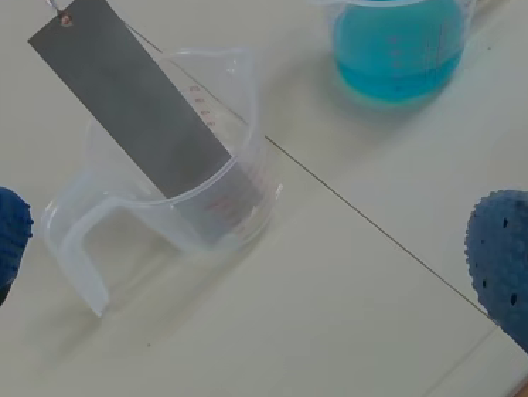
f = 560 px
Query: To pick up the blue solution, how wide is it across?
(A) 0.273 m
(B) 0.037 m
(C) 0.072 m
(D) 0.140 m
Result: C
